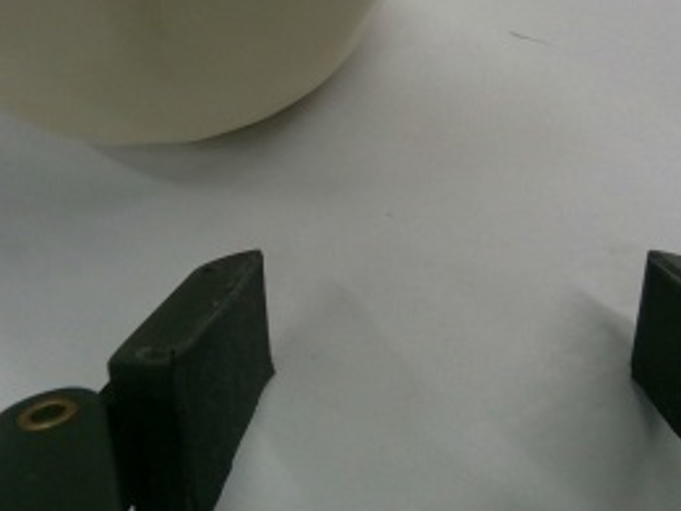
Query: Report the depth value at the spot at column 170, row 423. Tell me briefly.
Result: Measured from the camera, the spot at column 170, row 423 is 0.067 metres away.
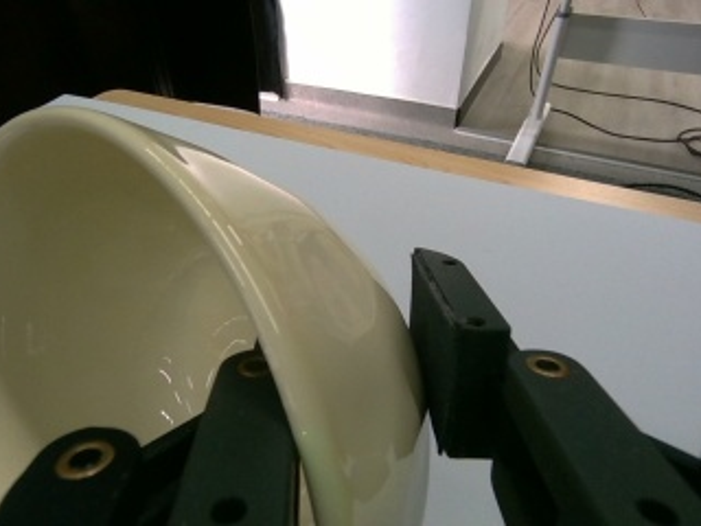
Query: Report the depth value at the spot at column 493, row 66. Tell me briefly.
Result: Measured from the camera, the spot at column 493, row 66 is 2.393 metres away.
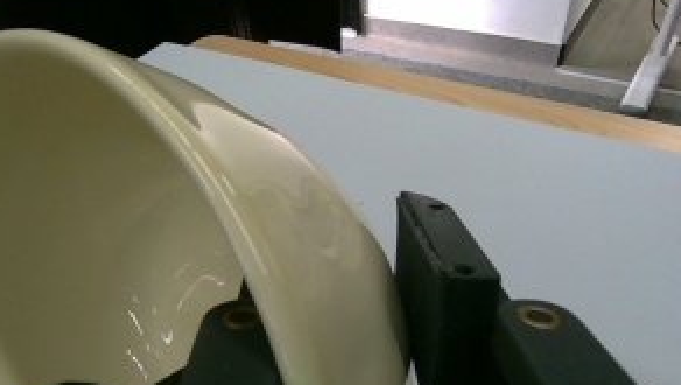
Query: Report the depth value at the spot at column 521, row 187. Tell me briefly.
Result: Measured from the camera, the spot at column 521, row 187 is 0.353 metres away.
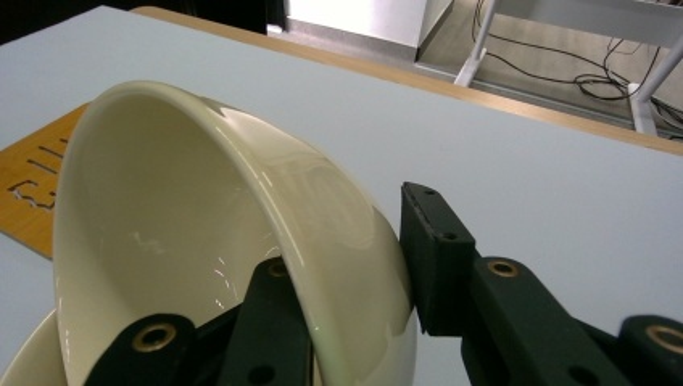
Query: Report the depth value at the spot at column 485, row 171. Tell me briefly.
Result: Measured from the camera, the spot at column 485, row 171 is 0.307 metres away.
